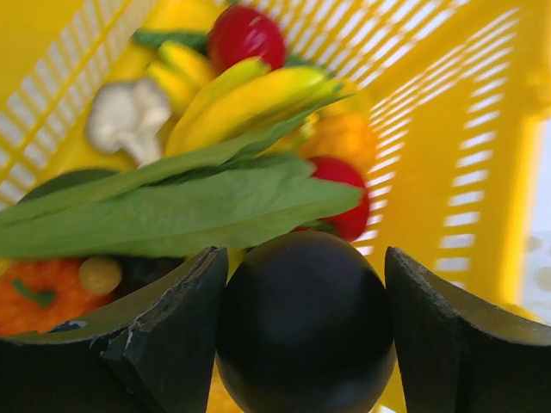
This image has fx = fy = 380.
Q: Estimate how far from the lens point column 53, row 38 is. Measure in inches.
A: 11 in
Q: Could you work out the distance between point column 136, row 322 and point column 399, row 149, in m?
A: 0.30 m
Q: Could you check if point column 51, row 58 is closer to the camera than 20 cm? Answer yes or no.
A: no
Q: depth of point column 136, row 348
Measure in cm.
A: 7 cm
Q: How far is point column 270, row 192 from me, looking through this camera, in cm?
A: 26 cm
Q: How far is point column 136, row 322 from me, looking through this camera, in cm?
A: 8 cm
